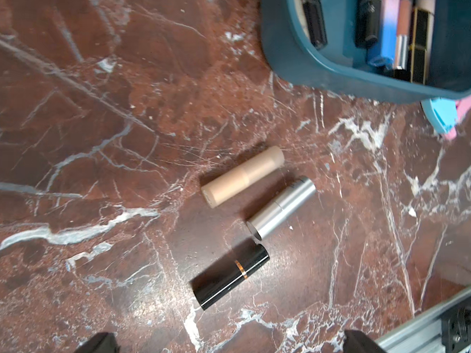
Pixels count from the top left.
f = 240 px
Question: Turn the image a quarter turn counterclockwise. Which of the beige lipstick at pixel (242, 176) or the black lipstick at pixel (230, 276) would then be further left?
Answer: the beige lipstick

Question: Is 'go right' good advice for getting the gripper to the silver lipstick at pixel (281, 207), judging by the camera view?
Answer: yes

